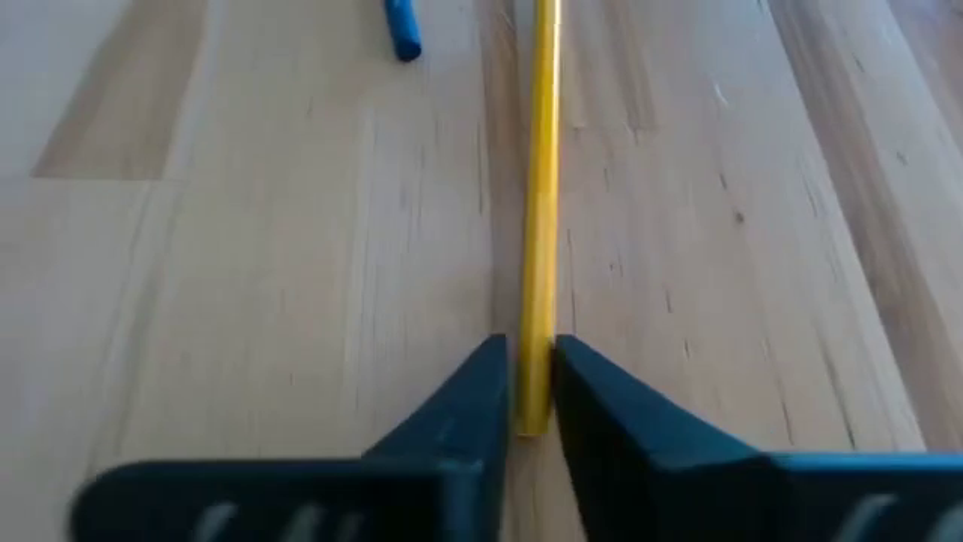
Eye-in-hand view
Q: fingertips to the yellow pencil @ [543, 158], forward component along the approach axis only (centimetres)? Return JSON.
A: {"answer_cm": 2.0}
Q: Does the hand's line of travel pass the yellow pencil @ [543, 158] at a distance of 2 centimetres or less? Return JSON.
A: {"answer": false}
